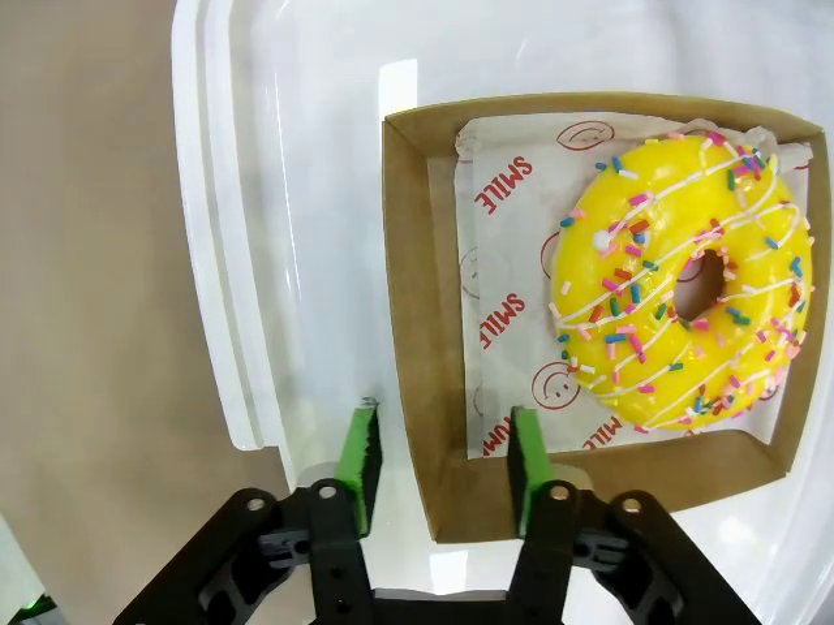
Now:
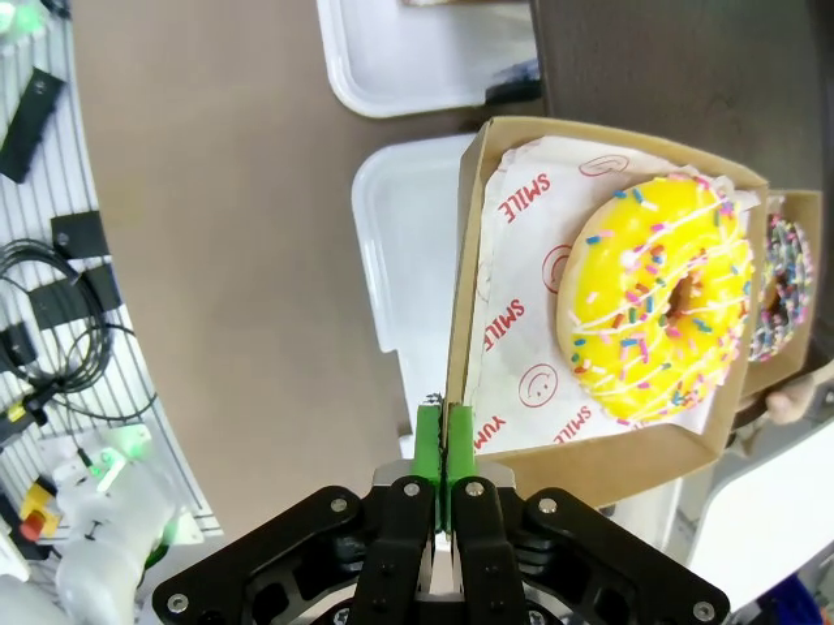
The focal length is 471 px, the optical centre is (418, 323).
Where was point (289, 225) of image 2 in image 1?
[95, 122]
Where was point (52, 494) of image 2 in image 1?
out of view
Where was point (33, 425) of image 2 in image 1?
out of view
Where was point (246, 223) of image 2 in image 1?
[36, 123]
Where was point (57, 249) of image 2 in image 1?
out of view
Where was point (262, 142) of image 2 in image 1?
out of view
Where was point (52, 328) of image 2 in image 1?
out of view
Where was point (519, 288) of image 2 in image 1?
moved
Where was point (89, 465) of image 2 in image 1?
out of view
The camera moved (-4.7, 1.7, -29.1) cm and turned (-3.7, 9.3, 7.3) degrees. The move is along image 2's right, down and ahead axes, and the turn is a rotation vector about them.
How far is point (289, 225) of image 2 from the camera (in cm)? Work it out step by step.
Match in image 1: (95, 122)
Lens distortion: too large to triangulate
Estimated depth ≈ 41.0 cm
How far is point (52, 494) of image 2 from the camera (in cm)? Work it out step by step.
Match in image 1: out of view, so can't triangulate
Estimated depth ≈ 60.8 cm
